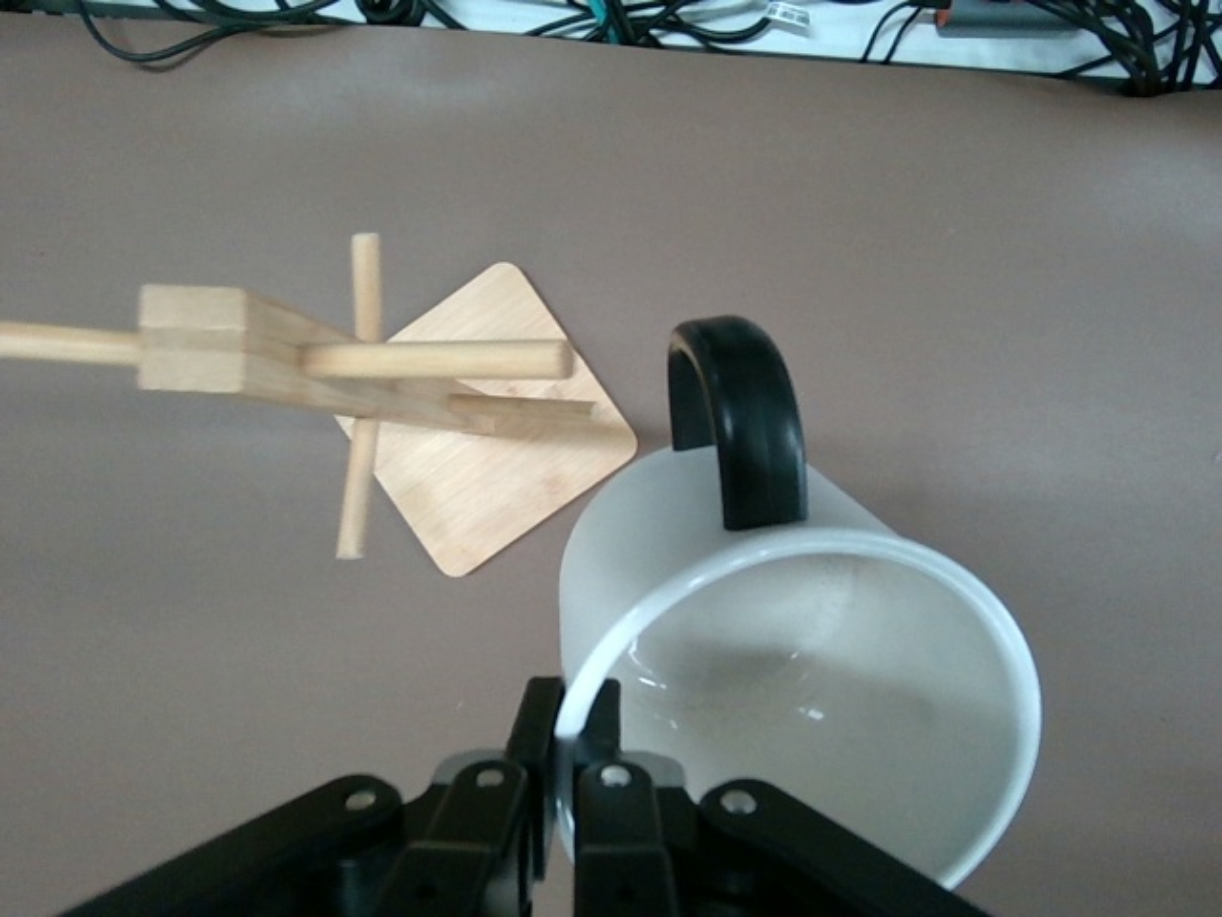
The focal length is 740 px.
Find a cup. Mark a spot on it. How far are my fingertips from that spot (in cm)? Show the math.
Where the fingertips would meet: pixel (570, 746), depth ≈ 16.4 cm
Cup: pixel (795, 648), depth ≈ 20.5 cm
Forward = object depth - fingertip depth = 20.5 - 16.4 = 4.1 cm
Right of the fingertips ≈ 6.0 cm
Down from the fingertips ≈ -1.2 cm
Total distance = √(forward² + right² + down²) = √(4.1² + 6.0² + (-1.2)²) = 7.4 cm
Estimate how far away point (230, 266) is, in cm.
51.2
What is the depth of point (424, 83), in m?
0.508
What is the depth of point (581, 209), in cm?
50.7
